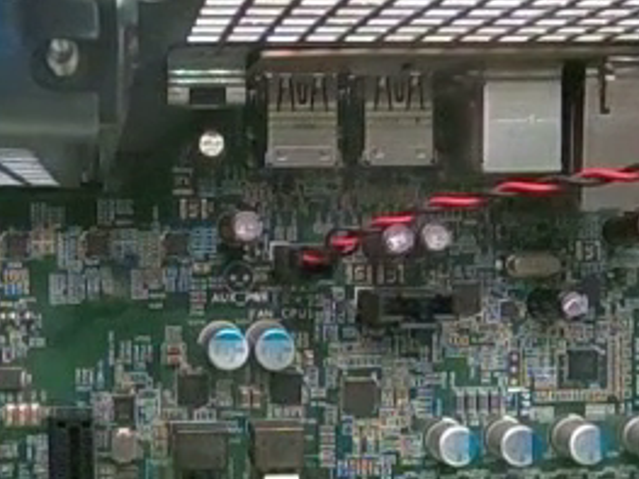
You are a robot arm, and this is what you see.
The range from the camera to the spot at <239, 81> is 0.16 m.
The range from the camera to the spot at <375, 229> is 0.19 m.
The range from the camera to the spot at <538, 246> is 0.21 m.
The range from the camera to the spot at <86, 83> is 0.08 m.
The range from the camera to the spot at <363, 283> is 0.20 m.
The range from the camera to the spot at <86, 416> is 0.18 m.
